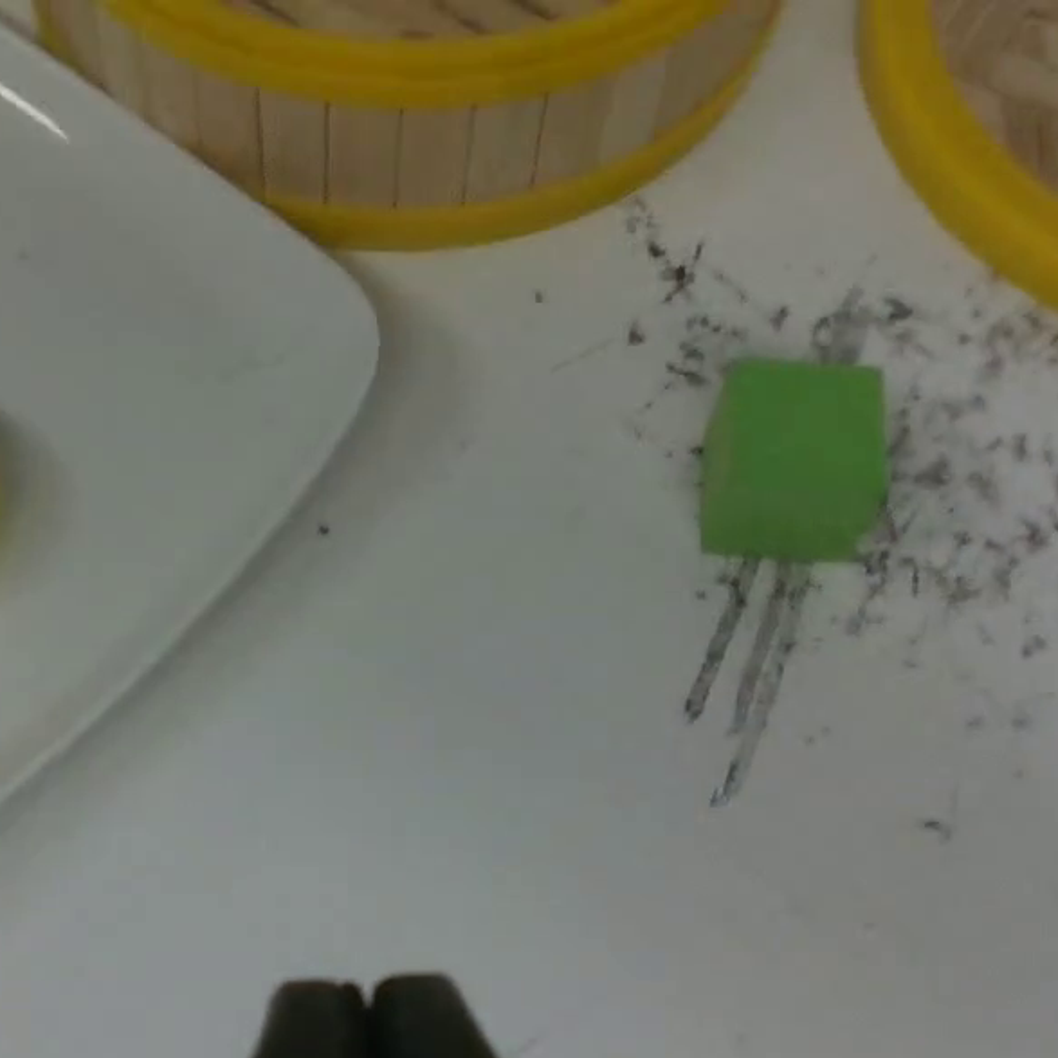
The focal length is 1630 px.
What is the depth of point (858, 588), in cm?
39.5
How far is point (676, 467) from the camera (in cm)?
41.2
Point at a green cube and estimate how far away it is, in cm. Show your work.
Pixel: (793, 447)
Edge pixels: (794, 363), (794, 561)
Apparent span = 561 - 363 = 198 px
Physical span ≈ 4.7 cm
Distance from the camera = focal length * physical span / apparent span = 1630 * 4.7 / 198 = 38.7 cm
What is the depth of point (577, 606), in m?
0.396
